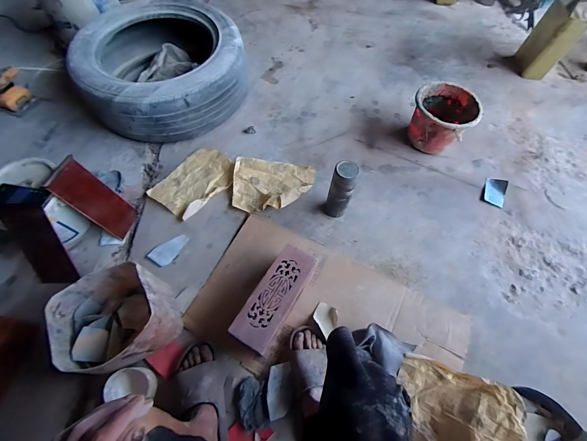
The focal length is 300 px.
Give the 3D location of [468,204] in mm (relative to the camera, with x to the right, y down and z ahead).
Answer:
(591, -53, 1028)

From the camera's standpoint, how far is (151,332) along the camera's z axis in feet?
2.098

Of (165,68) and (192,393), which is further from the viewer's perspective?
(165,68)

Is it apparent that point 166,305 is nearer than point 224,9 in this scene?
Yes

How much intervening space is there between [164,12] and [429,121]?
106.1cm

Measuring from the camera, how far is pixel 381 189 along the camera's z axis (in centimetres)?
104.6

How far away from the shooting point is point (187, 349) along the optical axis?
763 millimetres

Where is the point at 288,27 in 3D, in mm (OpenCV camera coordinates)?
(-24, -921, 1449)

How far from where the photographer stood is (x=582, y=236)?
97.9cm

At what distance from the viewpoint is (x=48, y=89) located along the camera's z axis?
3.985ft

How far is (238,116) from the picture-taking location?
45.35 inches

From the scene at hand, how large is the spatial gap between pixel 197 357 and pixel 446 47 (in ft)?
5.249

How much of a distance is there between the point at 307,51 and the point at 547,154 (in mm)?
1047

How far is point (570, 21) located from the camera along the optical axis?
1101 millimetres

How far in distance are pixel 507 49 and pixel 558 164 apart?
2.188 ft

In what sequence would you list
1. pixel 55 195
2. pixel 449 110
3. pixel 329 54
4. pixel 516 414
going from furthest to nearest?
pixel 329 54, pixel 449 110, pixel 55 195, pixel 516 414

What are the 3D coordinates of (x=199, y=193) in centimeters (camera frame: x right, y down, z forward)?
(-31.6, -8.9, 102.1)

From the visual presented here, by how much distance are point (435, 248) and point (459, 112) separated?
1.681ft

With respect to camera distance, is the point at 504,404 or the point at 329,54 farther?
the point at 329,54

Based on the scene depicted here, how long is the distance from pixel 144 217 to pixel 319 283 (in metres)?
0.589

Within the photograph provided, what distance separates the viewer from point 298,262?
76.5 cm

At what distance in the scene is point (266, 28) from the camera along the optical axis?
143.5cm

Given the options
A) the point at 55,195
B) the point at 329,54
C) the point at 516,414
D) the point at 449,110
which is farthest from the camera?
the point at 329,54
